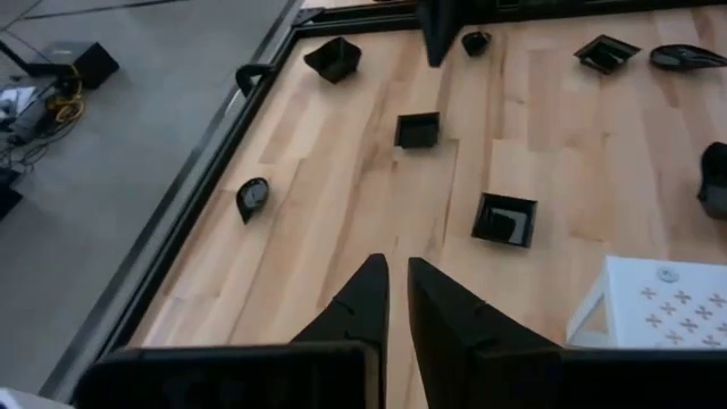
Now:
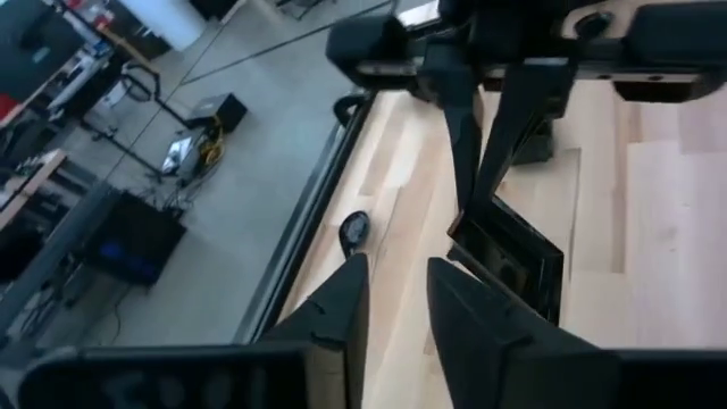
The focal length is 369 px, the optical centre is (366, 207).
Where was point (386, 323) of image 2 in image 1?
[282, 282]
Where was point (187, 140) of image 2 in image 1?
[29, 89]
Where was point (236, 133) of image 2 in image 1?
[101, 91]
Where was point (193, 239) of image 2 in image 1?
[32, 209]
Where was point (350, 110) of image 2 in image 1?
[254, 79]
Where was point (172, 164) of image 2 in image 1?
[3, 115]
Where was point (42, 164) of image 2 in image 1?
out of view
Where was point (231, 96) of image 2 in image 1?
[96, 45]
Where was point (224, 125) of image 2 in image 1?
[84, 79]
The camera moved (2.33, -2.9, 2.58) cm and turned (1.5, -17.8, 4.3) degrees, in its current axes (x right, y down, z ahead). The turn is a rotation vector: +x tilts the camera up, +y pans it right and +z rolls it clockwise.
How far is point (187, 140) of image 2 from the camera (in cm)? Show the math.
Same point in image 1: (29, 89)
Lens distortion: small
With the camera's turn undone = (29, 89) rotated by (-1.5, 17.8, -4.3) degrees = (193, 138)
Parallax in x = 193 - 187 = 6 px, too small to triangulate
Depth ≈ 317.2 cm
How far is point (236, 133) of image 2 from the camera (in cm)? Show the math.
Same point in image 1: (101, 91)
Lens distortion: small
With the camera's turn undone = (101, 91) rotated by (-1.5, 17.8, -4.3) degrees = (242, 131)
Parallax in x = 242 - 236 = 6 px, too small to triangulate
Depth ≈ 314.8 cm
